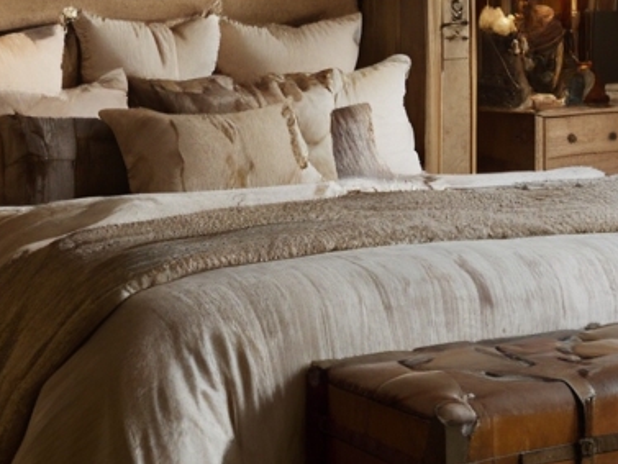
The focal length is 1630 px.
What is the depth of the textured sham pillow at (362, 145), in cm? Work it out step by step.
Edges: (362, 102), (362, 178)
True span ≈ 22.6 cm
Span in the image = 178 − 102 = 76 px
Depth = focal length × true span / span in the image = 1630 × 22.6 / 76 = 484.7 cm
